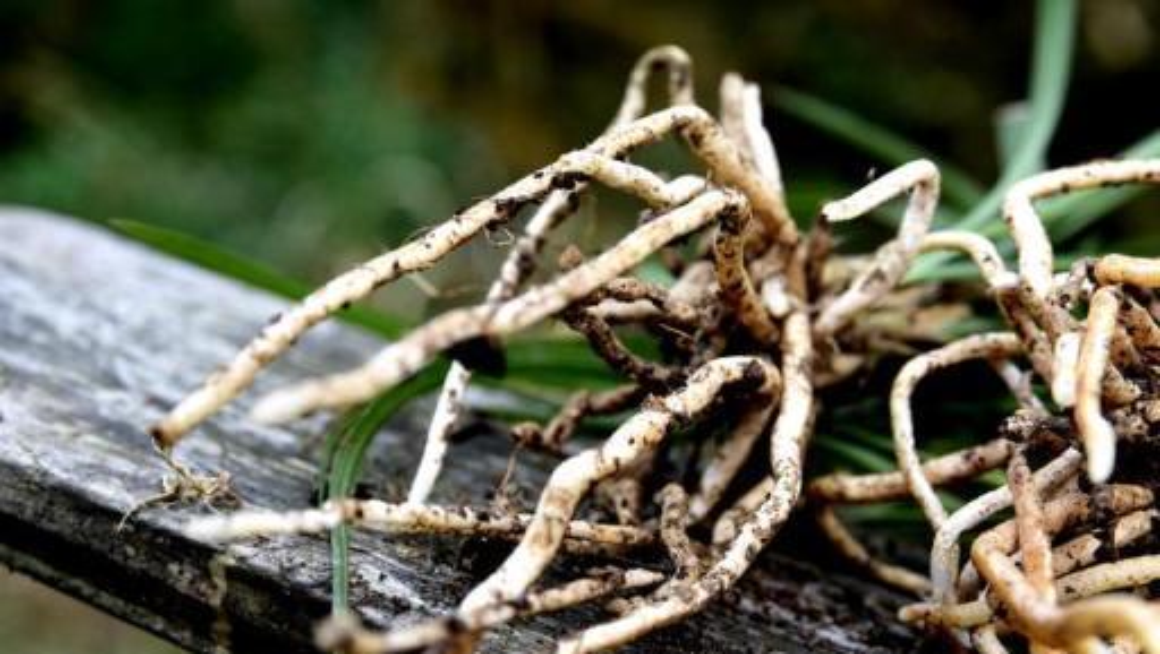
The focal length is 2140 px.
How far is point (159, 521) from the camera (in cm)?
33.7
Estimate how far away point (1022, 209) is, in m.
0.34
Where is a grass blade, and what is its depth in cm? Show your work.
Location: (354, 458)
Endpoints: (331, 607), (429, 367)
Span in the image = √((429 - 331)² + (607 - 367)²) = 259 px
Real span ≈ 4.5 cm
Distance = focal length · real span / span in the image = 2140 · 4.5 / 259 = 37.2 cm
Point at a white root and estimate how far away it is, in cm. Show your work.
Location: (461, 234)
Endpoints: (152, 428), (728, 139)
Span in the image = √((728 - 152)² + (428 - 139)²) = 644 px
Real span ≈ 9.3 cm
Distance = focal length · real span / span in the image = 2140 · 9.3 / 644 = 30.9 cm
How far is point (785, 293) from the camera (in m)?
0.38
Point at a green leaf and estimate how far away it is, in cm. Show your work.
Location: (245, 270)
Endpoints: (112, 220), (404, 331)
Span in the image = √((404 - 112)² + (331 - 220)²) = 312 px
Real span ≈ 6.3 cm
Distance = focal length · real span / span in the image = 2140 · 6.3 / 312 = 43.2 cm
